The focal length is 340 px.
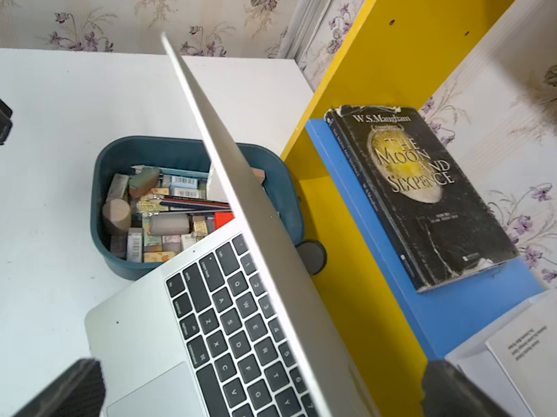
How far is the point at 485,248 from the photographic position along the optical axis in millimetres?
377

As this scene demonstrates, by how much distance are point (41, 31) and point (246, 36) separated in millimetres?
384

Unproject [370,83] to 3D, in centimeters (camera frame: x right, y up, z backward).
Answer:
(10.9, 14.1, -40.6)

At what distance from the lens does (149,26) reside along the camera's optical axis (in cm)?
59.5

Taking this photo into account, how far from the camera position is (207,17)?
0.631 metres

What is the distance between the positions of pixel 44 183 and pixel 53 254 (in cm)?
9.1

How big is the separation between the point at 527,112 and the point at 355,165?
25.1 cm

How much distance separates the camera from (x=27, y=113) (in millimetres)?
422

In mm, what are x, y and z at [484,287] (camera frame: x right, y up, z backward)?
(213, -76, -372)

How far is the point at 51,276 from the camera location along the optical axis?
343mm

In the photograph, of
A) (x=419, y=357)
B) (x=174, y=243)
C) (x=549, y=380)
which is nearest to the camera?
(x=549, y=380)

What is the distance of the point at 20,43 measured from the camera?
20.47 inches

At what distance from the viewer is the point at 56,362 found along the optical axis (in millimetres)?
312

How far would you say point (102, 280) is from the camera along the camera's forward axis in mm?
362

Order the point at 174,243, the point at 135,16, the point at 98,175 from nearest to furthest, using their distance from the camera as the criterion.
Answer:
the point at 98,175 < the point at 174,243 < the point at 135,16

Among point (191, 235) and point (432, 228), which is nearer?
point (432, 228)

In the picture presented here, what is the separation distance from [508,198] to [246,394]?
1.389 feet

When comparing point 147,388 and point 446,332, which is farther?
point 446,332

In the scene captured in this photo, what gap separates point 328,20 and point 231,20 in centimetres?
20.3

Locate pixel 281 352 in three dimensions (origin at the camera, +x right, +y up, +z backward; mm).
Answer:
(1, -104, -268)

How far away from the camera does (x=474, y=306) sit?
1.163ft

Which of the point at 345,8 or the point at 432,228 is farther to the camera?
the point at 345,8

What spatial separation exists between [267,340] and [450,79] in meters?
0.457
